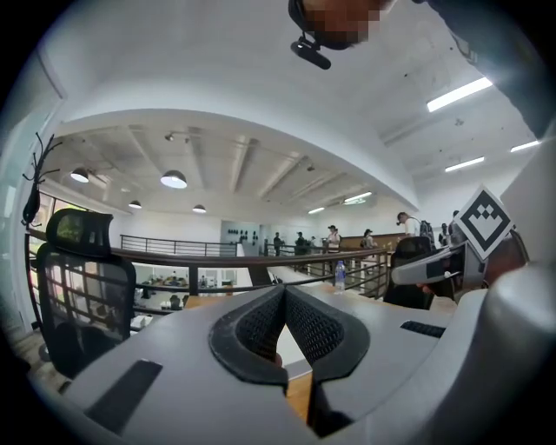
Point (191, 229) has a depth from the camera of 5.285 m.
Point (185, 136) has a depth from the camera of 2.349 m.
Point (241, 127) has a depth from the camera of 1.067 m.
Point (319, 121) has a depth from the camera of 1.478 m.
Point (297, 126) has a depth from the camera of 1.266 m.
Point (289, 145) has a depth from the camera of 1.336 m.
